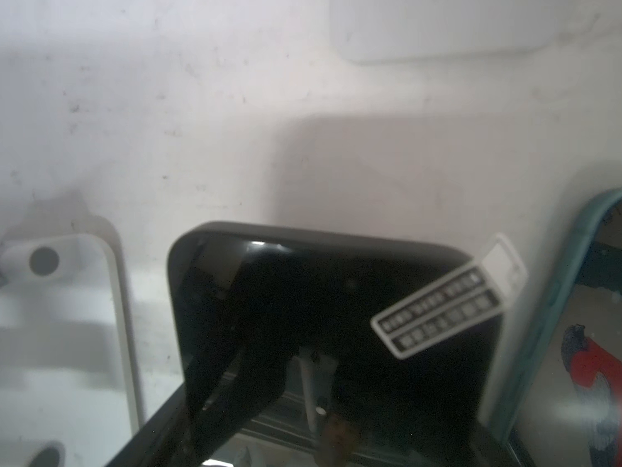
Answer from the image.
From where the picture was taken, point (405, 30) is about 8.0 cm away.
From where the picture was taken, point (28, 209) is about 11.4 cm away.
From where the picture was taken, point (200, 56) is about 9.4 cm away.
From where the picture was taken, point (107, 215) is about 10.8 cm away.
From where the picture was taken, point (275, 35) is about 8.9 cm away.
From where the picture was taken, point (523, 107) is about 8.1 cm away.
